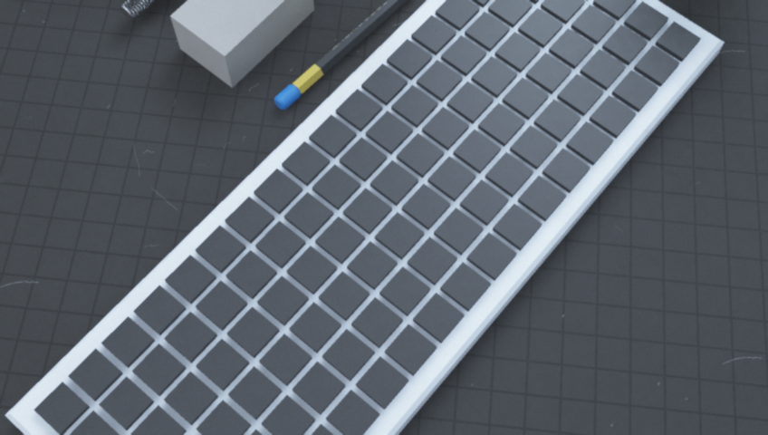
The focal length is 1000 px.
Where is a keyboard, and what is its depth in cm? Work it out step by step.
Pixel: (382, 227)
Edges: (281, 144), (476, 342)
Apparent size = √((476 − 281)² + (342 − 144)²) = 278 px
True size ≈ 13.1 cm
Depth = focal length × true size / apparent size = 1000 × 13.1 / 278 = 47.1 cm
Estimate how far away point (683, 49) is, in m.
0.493
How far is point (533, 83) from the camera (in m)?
0.488
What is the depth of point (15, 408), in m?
0.418
